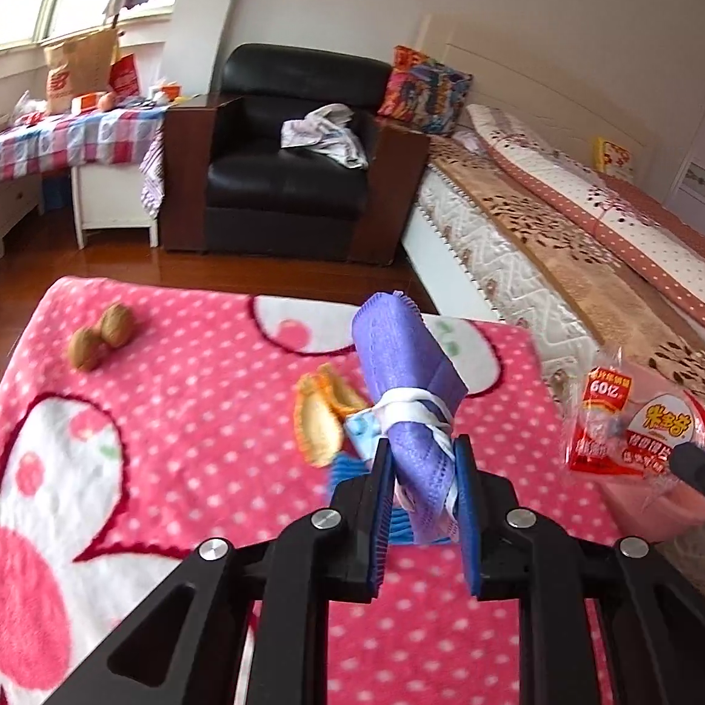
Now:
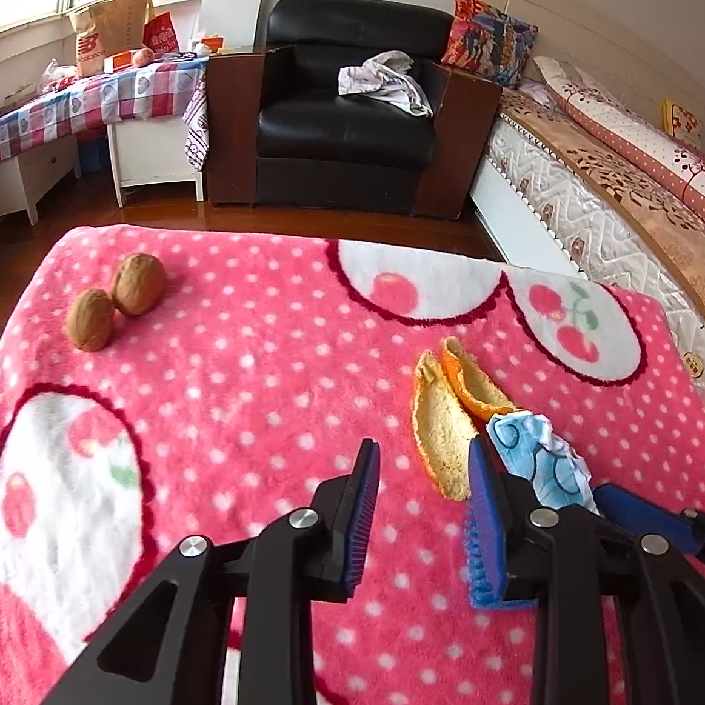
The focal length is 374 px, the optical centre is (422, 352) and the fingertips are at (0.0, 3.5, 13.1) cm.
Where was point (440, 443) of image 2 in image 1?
[314, 432]
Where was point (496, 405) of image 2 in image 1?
[353, 408]
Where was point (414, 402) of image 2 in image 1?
[297, 406]
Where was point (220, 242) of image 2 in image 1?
[174, 297]
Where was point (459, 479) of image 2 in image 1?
[324, 453]
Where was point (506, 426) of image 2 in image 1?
[356, 420]
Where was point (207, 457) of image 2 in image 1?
[164, 440]
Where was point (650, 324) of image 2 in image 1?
[513, 349]
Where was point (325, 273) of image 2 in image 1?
[245, 321]
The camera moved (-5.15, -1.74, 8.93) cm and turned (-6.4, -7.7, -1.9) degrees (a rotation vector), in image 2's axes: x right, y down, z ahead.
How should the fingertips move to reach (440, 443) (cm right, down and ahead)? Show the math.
Same point in image 1: (314, 432)
Lens distortion: too large to triangulate
Estimated depth ≈ 17.2 cm
Right of the camera = (x - centre x) · depth / focal length = (440 - 422) · 17.2 / 374 = 0.8 cm
Down from the camera = (y - centre y) · depth / focal length = (443 - 352) · 17.2 / 374 = 4.2 cm
From the fingertips = (right, down, depth) - fingertips = (0.8, 4.2, 17.2) - (0.0, 3.5, 13.1) = (0.8, 0.7, 4.1) cm
Would closing now pinch that exact spot? no
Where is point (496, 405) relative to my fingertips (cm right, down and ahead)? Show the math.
Same point in image 1: (353, 408)
Lens distortion: small
With the camera's turn undone = (353, 408) rotated by (6.4, 7.7, 1.9) degrees = (403, 364)
Parallax in x = 403 - 496 = -93 px
Pixels from centre = 403 - 422 = -19 px
Depth = (focal length · move right - pixels from centre · move ahead) / parallax = (374 · (-5.15) - (-19) · 8.93) / (-93) = (-1926.1 - (-169.67)) / (-93) = -1756.43 / (-93) = 18.9 cm
Right of the camera = (x - centre x) · depth / focal length = (496 - 422) · 18.9 / 374 = 3.7 cm
Down from the camera = (y - centre y) · depth / focal length = (405 - 352) · 18.9 / 374 = 2.7 cm
From the fingertips = (right, down, depth) - fingertips = (3.7, 2.7, 18.9) - (0.0, 3.5, 13.1) = (3.7, -0.8, 5.8) cm
Would closing now pinch that exact spot? no
